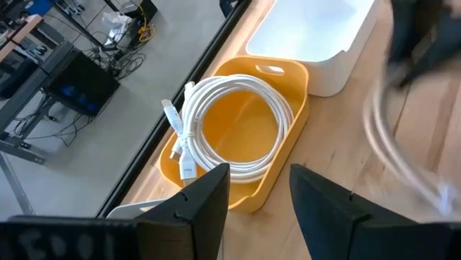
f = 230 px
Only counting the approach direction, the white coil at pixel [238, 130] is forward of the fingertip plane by 11 in.
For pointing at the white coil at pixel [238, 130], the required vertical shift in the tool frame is down.
